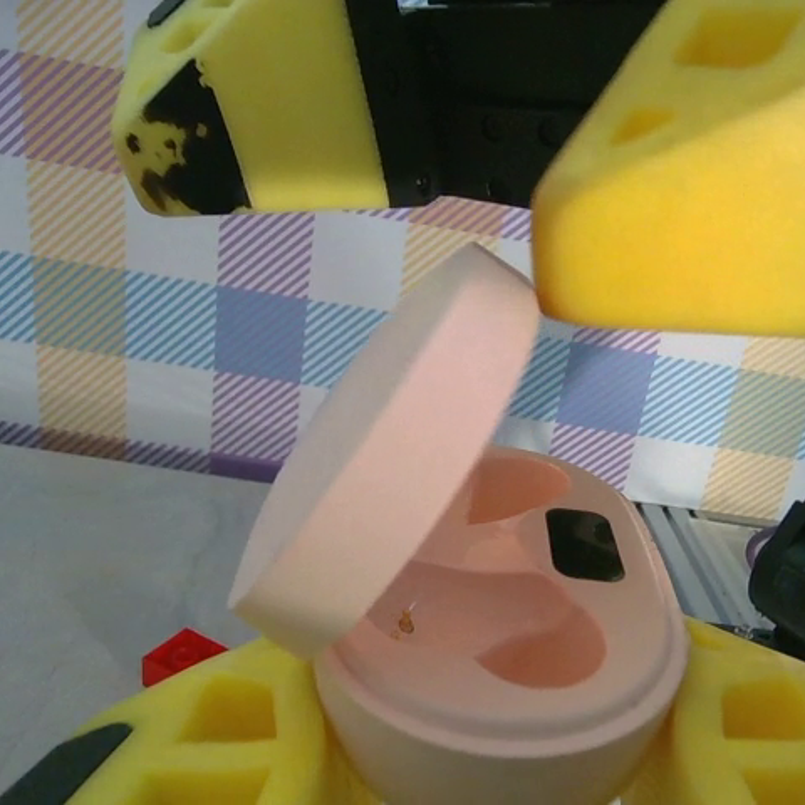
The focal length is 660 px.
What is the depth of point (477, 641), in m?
0.066
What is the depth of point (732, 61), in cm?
6.8
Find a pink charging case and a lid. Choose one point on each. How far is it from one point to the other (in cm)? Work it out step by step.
Pink charging case: pixel (472, 591), depth ≈ 7.0 cm
Lid: pixel (396, 436), depth ≈ 5.6 cm
Difference in the image plane ≈ 1.8 cm
Depth difference = 7.0 - 5.6 = 1.4 cm
Total distance = sqrt(difference in the image plane^2 + depth difference^2) = sqrt(1.8^2 + 1.4^2) = 2.3 cm
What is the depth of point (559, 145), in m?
0.143
